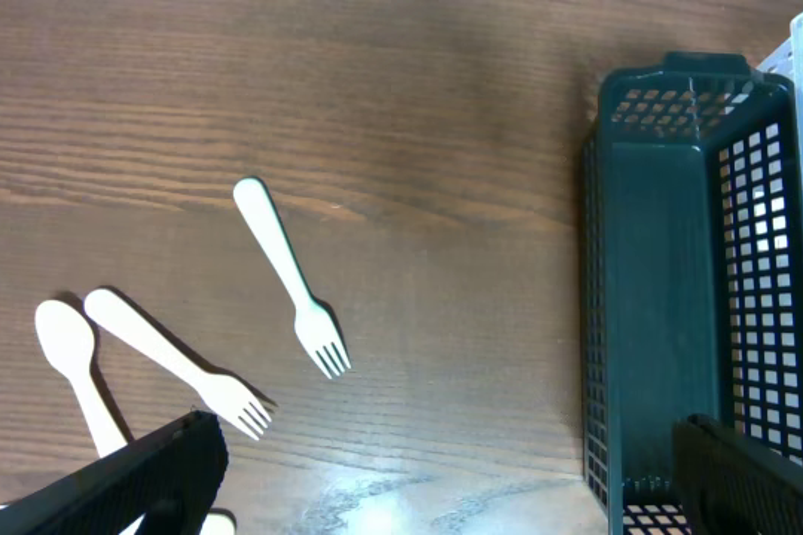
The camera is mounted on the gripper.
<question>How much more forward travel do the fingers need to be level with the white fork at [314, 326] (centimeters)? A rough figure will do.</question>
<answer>22 cm</answer>
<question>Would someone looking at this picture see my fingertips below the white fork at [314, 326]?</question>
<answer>yes</answer>
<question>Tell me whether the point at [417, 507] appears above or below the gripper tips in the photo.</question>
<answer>below</answer>
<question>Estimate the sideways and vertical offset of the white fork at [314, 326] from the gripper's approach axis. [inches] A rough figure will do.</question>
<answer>left 4 in and down 5 in</answer>
